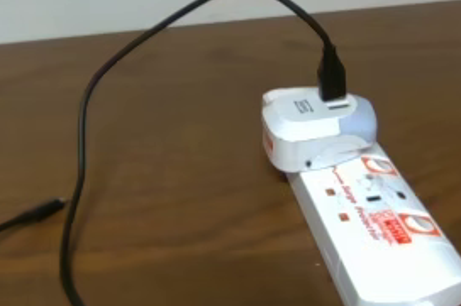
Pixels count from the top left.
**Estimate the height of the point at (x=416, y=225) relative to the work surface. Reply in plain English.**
It's 1.1 inches up.

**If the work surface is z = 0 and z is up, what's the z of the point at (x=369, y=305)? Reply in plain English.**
It's 0.8 inches up.

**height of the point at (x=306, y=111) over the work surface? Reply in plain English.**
Its height is 1.9 inches.

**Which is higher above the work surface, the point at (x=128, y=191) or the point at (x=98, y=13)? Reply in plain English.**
It's the point at (x=98, y=13).

